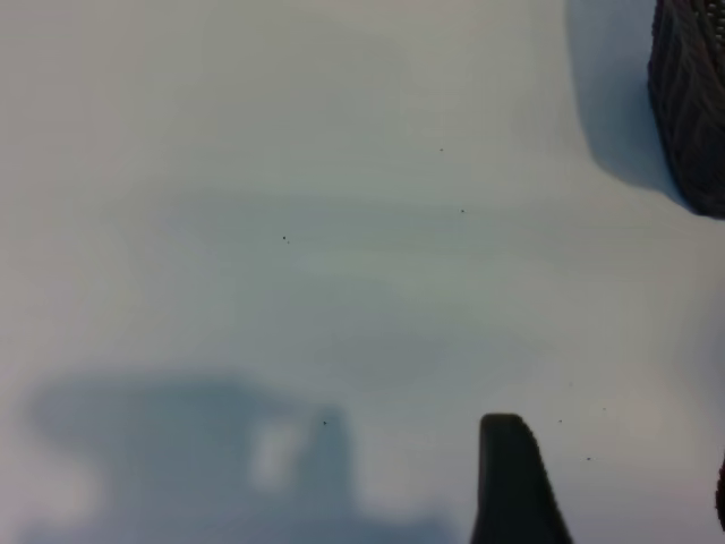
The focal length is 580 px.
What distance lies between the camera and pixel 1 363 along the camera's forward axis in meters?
0.254

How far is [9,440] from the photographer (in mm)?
239

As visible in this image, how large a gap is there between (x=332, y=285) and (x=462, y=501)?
112mm

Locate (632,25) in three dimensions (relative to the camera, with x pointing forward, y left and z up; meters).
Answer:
(0.402, -0.179, 0.158)

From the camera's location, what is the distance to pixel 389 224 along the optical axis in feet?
1.002

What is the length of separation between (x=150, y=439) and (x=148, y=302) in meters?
0.063

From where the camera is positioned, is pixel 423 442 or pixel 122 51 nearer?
pixel 423 442

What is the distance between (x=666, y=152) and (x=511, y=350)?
164 mm

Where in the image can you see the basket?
[693,102]

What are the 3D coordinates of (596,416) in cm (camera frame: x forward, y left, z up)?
(26.3, -10.1, -7.1)

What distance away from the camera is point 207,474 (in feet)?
0.783

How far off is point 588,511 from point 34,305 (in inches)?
10.13

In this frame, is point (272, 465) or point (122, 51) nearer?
point (272, 465)

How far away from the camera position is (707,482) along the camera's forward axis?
253 millimetres

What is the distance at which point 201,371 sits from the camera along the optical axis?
0.259 metres

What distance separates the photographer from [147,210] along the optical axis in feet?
0.978

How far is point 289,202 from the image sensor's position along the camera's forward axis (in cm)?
30.7
